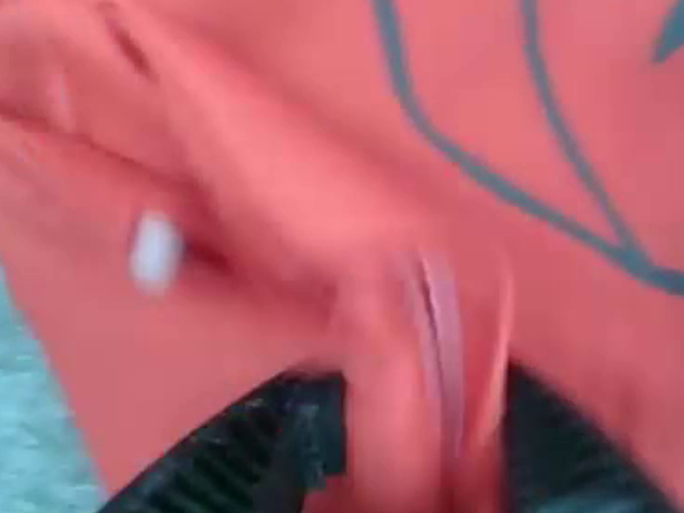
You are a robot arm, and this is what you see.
Where along the depth axis is the spot at <96, 104>, counting from the camera?
[1] 12.9 centimeters
[2] 7.0 centimeters
[1]

How far is it from the red shirt located at <622, 80> over to the spot at <668, 174>?
1.5 centimeters

Work out how far the spot at <13, 71> is from the camera's viewpoint.
[1] 5.4 centimeters
[2] 8.3 centimeters
[3] 3.5 centimeters
[4] 12.8 centimeters
[4]

